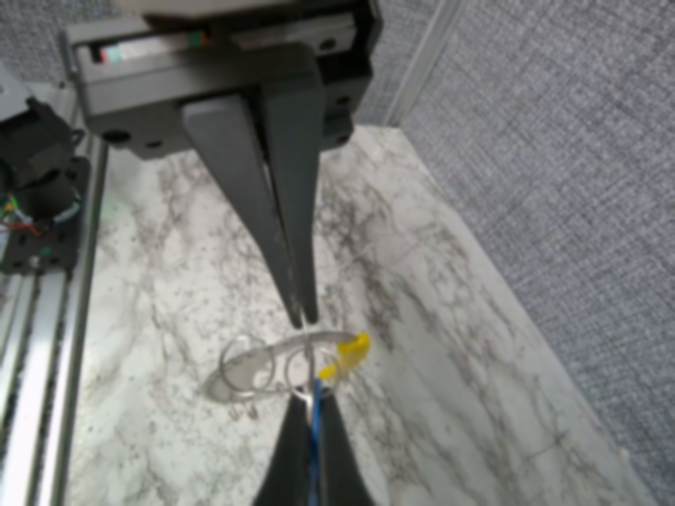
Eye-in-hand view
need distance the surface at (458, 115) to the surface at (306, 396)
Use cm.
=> 77.5
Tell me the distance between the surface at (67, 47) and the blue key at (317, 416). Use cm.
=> 12.2
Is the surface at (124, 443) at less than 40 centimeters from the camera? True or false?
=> True
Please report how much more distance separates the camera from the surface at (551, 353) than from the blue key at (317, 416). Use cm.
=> 45.8
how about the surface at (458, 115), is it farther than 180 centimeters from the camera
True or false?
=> False
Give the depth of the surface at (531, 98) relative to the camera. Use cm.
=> 57.2
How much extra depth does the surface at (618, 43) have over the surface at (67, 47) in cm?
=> 38.7
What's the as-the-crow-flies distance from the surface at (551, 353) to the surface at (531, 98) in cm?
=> 45.2
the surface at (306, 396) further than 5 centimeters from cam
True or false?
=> True
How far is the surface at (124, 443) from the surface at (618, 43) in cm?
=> 82.9
